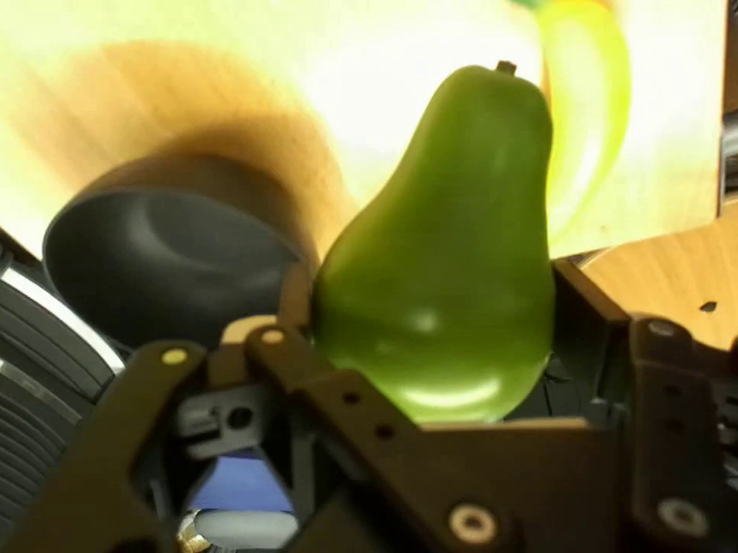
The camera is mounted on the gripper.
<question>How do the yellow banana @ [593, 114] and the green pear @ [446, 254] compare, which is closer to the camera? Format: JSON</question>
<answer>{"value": "green pear"}</answer>
